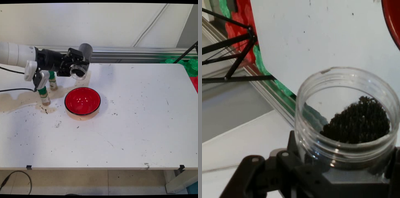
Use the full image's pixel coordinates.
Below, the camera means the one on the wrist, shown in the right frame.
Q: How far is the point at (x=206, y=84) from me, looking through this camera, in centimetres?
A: 100 centimetres.
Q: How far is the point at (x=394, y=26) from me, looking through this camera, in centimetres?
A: 24 centimetres.
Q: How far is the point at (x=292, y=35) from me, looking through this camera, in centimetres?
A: 54 centimetres.
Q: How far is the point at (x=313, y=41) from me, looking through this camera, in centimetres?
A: 48 centimetres.
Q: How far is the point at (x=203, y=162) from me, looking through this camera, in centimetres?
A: 74 centimetres.
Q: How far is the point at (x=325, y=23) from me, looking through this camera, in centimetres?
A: 42 centimetres.
